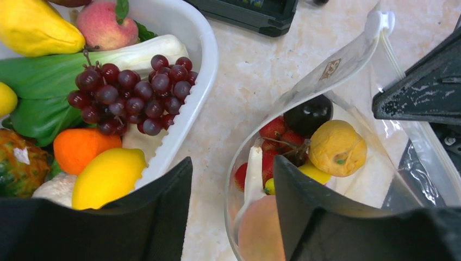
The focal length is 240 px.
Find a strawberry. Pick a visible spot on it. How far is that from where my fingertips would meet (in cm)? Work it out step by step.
Where the fingertips would meet: pixel (234, 161), depth ≈ 14.9 cm
Strawberry: pixel (274, 129), depth ≈ 31.1 cm
Forward = object depth − fingertip depth = 31.1 − 14.9 = 16.2 cm
Right of the fingertips ≈ 5.3 cm
Down from the fingertips ≈ -2.1 cm
Total distance = √(forward² + right² + down²) = √(16.2² + 5.3² + (-2.1)²) = 17.2 cm
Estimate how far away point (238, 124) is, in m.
0.386
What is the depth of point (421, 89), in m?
0.132
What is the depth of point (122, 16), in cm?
30.3
